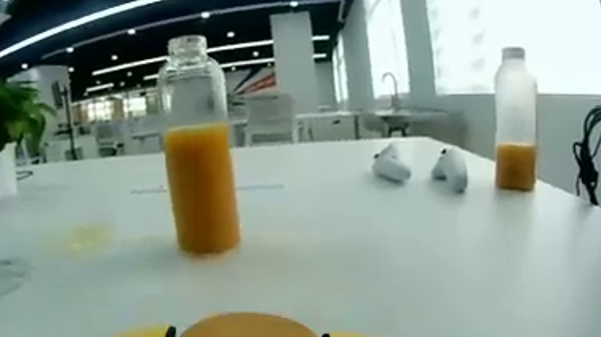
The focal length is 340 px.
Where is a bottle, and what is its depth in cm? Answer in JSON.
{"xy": [191, 79], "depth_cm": 29.4}
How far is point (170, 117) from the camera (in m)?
0.303
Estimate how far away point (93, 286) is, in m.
0.266
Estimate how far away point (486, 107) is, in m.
1.279
